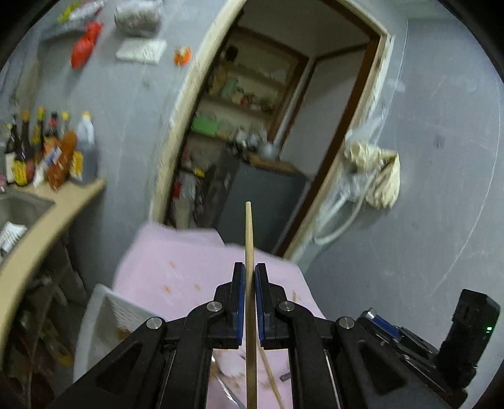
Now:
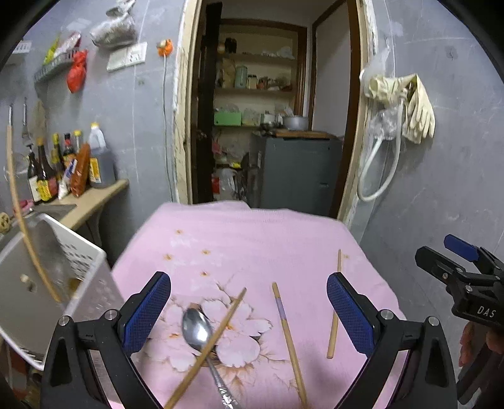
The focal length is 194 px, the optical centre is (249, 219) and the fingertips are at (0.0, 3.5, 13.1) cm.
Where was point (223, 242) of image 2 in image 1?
[210, 279]
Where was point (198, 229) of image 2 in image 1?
[188, 263]
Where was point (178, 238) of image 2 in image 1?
[172, 270]
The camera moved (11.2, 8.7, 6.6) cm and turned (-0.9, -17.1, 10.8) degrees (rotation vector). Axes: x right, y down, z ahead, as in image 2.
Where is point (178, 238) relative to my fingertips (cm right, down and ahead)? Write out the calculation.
In image 1: (172, 270)
Lens distortion: small
Without the rotation = (172, 270) rotated by (0.9, 17.1, -10.8) degrees = (243, 271)
Disparity in x = 243 - 178 = 65 px
Pixels from centre = 243 - 249 = -6 px
Depth = (focal length × move right - pixels from centre × move ahead) / disparity = (194 × 11.2 - (-6) × 6.6) / 65 = (2172.8 - (-39.6)) / 65 = 2212.4 / 65 = 34.0 cm
Right of the camera ≈ -12.9 cm
Down from the camera ≈ 3.4 cm
Offset = (right, down, depth) - fingertips = (-12.9, 3.4, 34.0) - (0.0, 3.5, 13.1) = (-12.9, -0.1, 20.9) cm
Between the fingers? no
